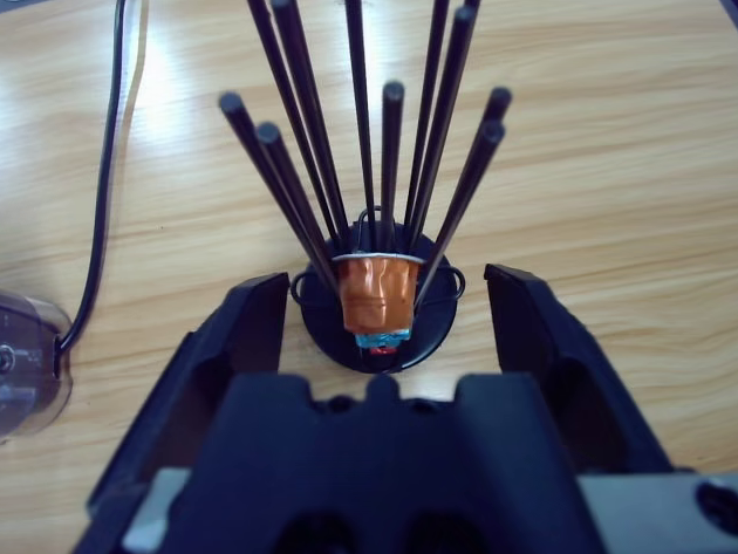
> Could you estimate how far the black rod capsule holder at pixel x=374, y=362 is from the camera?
About 22.9 cm
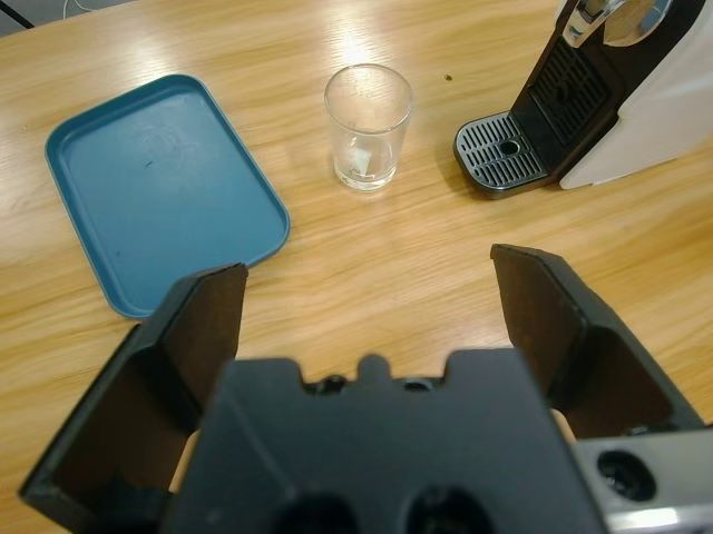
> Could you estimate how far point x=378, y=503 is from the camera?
About 4.0 cm
